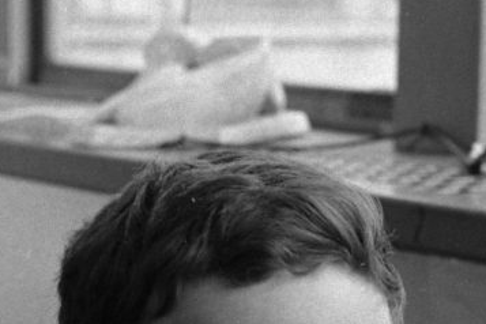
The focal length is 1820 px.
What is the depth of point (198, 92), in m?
1.721
